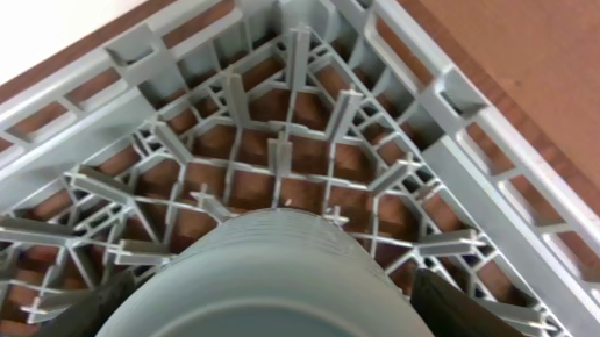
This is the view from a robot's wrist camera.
The z-distance from the camera to the spot at pixel (x=543, y=228) is 23.1cm.
A straight line from the spot at pixel (x=84, y=273) to the spot at pixel (x=543, y=228) would be 30.5cm long.
In this image, the depth of the spot at pixel (x=280, y=64) is roughly 31.9cm.
From the lens, the spot at pixel (x=276, y=0) is about 28.0cm away.
Relative to the camera, the spot at pixel (x=233, y=66) sits at a depth of 31.0cm.
